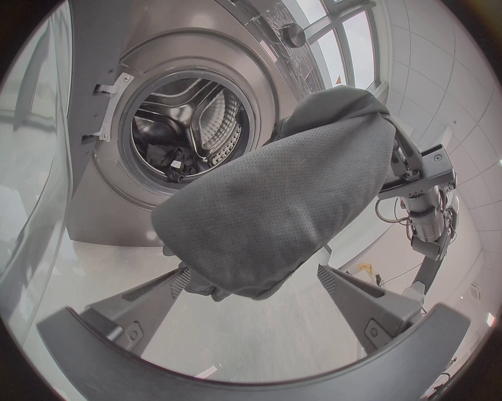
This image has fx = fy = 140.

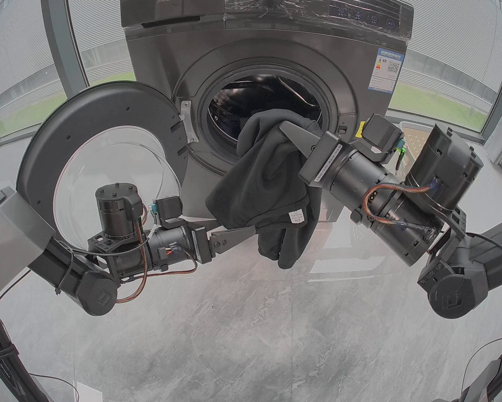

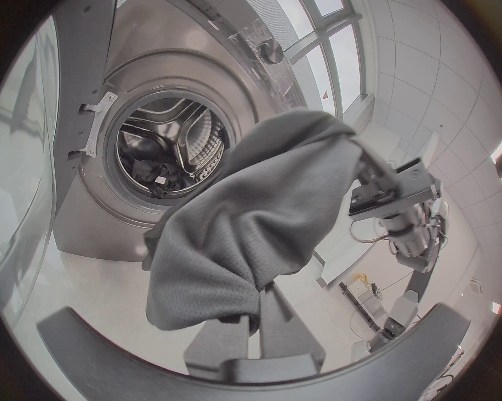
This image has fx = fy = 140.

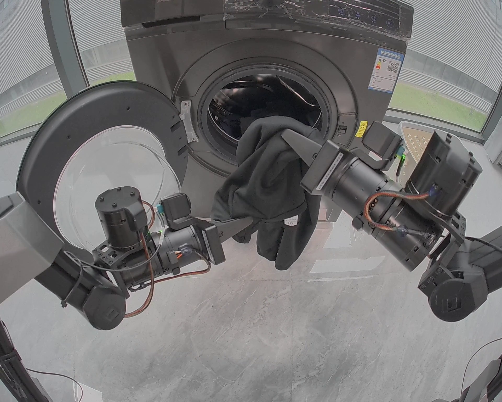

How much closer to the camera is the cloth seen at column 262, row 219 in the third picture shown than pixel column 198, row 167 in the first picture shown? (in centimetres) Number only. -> 39.4
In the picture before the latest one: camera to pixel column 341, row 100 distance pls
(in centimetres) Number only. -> 142.1
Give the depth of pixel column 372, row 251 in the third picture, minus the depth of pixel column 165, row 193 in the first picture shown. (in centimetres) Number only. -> 92.8
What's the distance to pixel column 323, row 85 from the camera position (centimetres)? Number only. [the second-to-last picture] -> 118.7
